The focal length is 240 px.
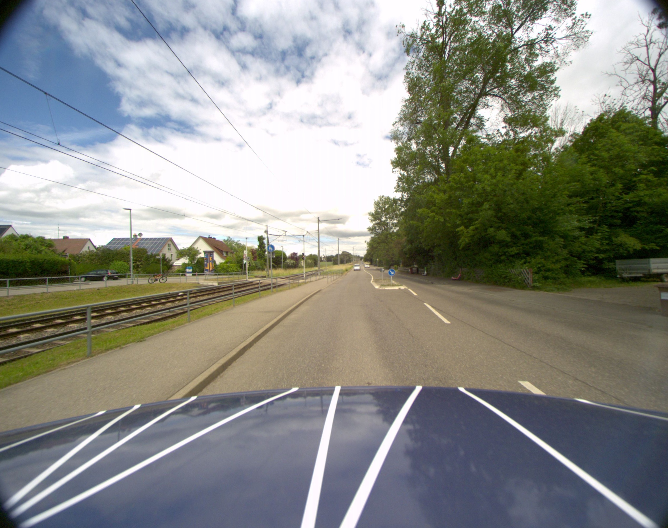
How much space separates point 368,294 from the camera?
41.5 ft

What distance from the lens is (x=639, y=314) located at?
7.19 metres

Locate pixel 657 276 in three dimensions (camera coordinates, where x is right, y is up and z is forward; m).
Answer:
(19.56, -0.73, 14.06)

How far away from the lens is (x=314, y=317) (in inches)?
301

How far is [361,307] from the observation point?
907cm

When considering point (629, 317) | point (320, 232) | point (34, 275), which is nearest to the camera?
point (629, 317)

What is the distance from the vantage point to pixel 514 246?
14043 millimetres

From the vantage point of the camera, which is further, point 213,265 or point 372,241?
point 372,241

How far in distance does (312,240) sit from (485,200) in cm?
2669

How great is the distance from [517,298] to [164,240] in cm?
7243

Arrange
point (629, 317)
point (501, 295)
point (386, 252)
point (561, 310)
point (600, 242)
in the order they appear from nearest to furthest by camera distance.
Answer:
point (629, 317)
point (561, 310)
point (501, 295)
point (600, 242)
point (386, 252)

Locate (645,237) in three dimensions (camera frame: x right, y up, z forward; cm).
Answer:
(2001, 172, 1497)

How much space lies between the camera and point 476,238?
14.7m

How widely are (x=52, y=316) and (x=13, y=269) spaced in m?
14.0

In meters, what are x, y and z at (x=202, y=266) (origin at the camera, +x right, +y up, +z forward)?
(-22.17, -0.37, 41.01)

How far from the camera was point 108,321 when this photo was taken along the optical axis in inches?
414

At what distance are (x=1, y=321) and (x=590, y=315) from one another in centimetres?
2219

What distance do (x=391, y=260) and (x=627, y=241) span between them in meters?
42.7

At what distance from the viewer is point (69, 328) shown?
925 cm

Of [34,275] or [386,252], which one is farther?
[386,252]

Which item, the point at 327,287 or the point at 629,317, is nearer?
the point at 629,317

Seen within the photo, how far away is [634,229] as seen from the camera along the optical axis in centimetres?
1589

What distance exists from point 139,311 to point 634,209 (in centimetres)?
3081
